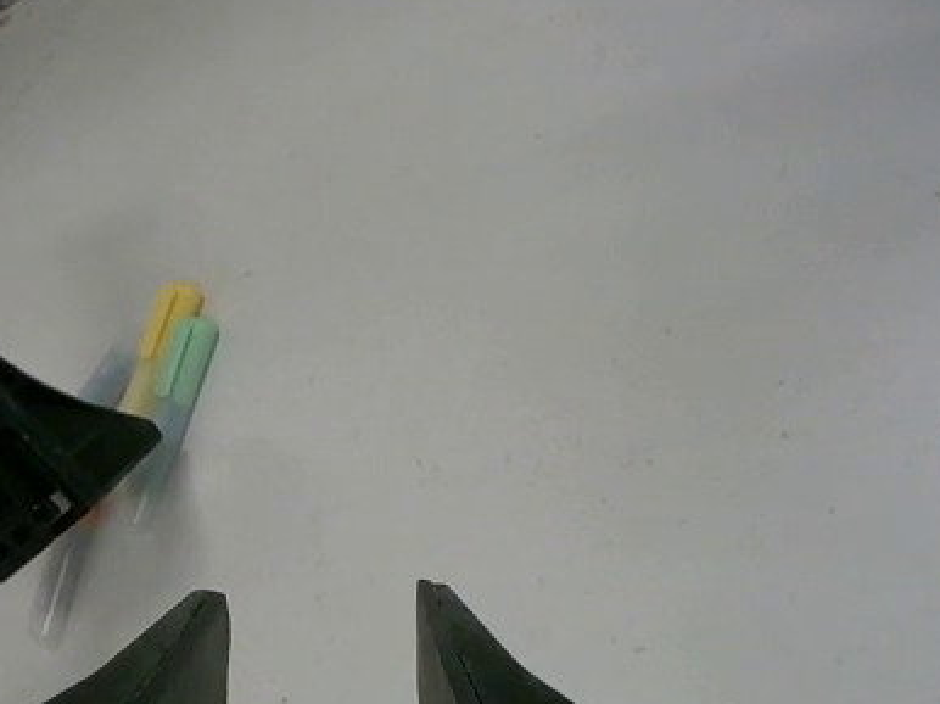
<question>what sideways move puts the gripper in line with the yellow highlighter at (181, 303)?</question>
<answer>left 3.3 in</answer>
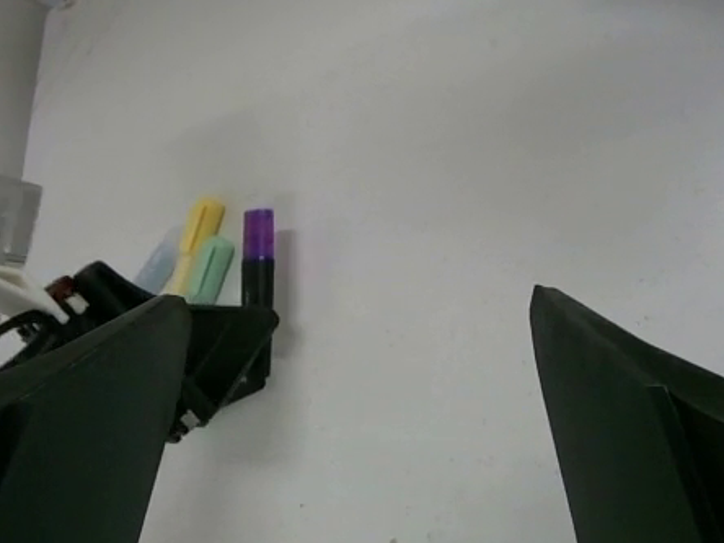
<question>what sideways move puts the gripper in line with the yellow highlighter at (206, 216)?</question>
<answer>left 4.9 in</answer>
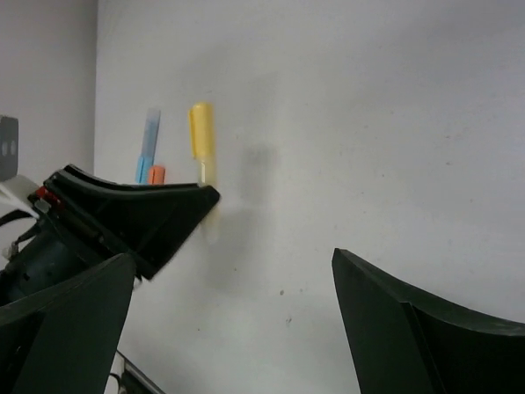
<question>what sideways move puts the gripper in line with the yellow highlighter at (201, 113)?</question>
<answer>left 1.1 in</answer>
